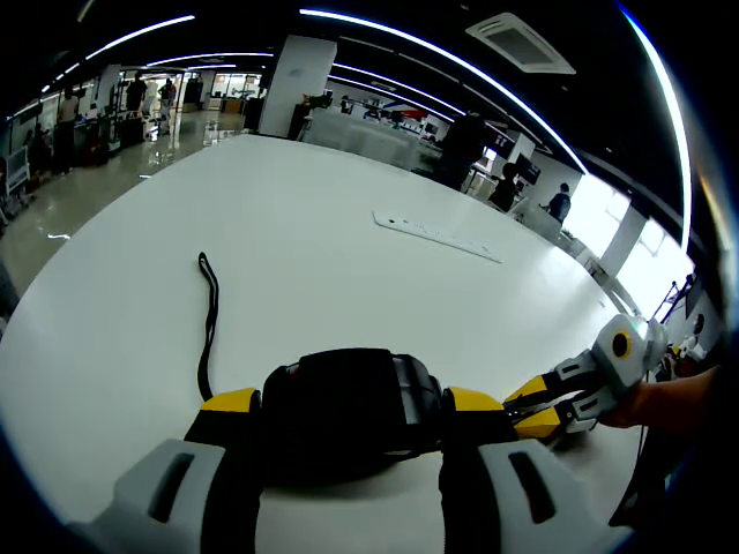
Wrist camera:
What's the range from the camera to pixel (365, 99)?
194.9 in
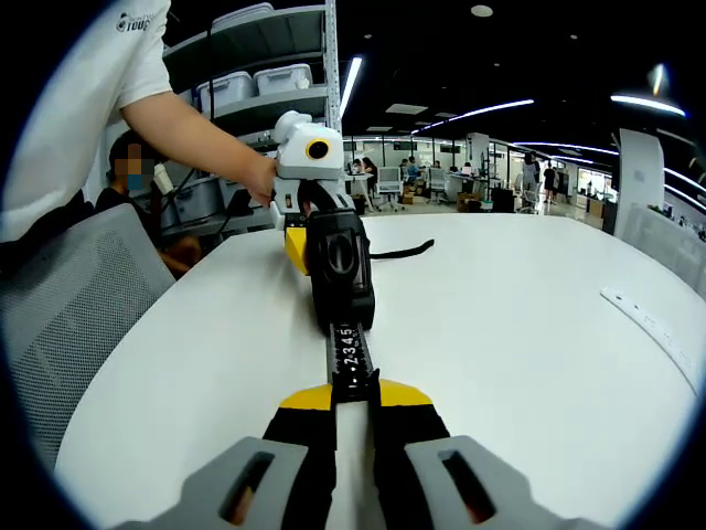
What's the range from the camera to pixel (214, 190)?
45.2 in
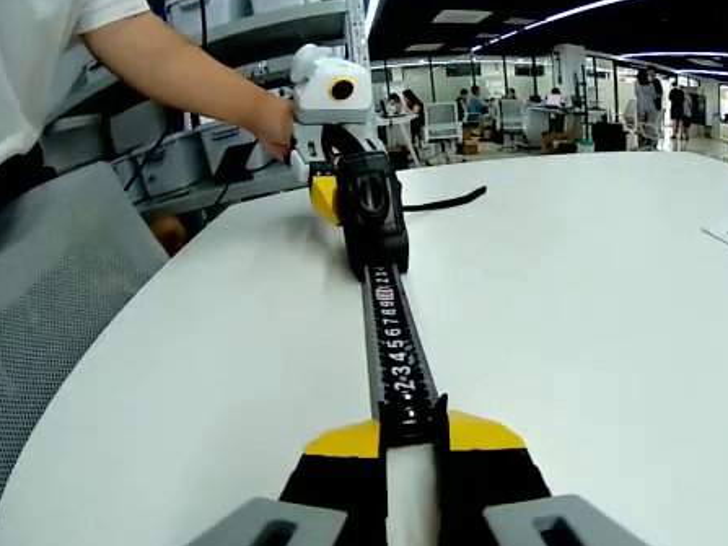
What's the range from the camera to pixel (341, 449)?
3.5 in
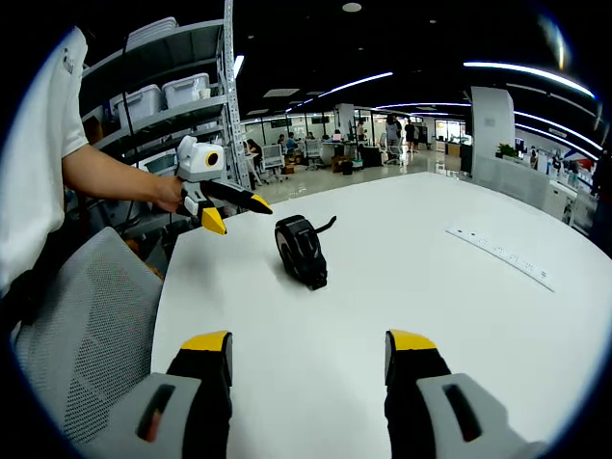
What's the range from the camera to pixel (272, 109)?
197.4 in
